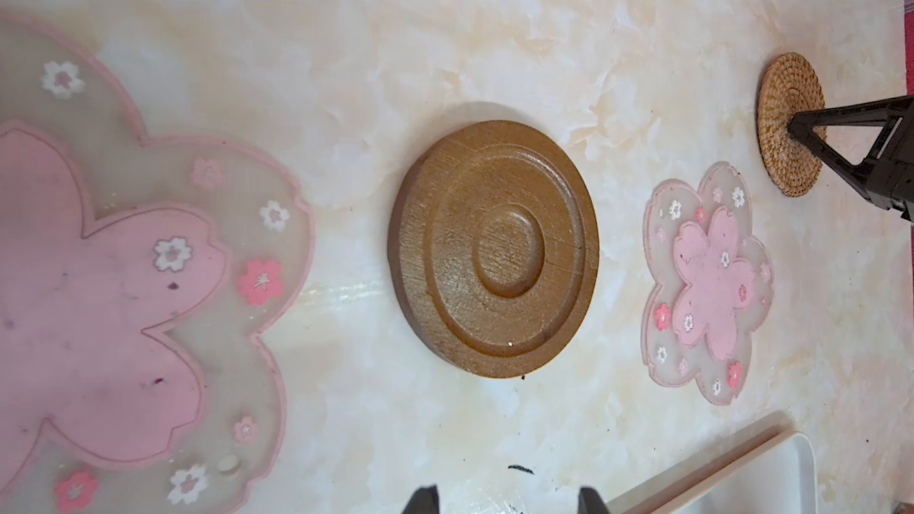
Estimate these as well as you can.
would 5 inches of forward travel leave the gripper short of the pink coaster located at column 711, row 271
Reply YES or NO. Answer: YES
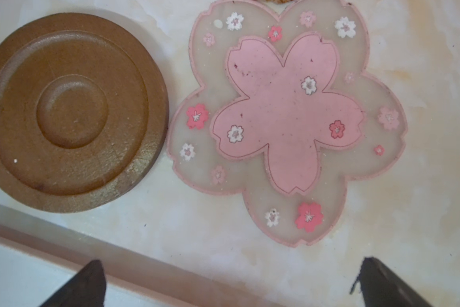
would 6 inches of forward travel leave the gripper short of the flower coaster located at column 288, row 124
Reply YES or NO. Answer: NO
